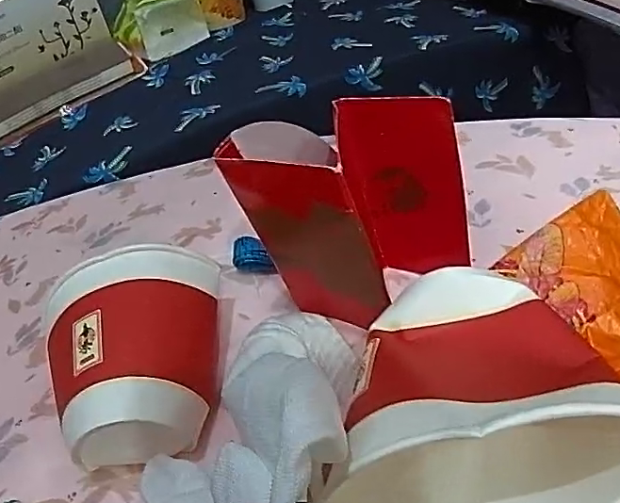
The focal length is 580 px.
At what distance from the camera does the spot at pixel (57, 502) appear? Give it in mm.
204 mm
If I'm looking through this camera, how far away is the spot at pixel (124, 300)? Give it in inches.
9.0 in
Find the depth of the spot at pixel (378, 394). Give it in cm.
14.5 cm
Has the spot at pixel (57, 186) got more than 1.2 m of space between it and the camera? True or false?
false
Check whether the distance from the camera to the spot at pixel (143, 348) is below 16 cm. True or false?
false
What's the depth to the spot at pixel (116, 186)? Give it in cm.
41.4 cm
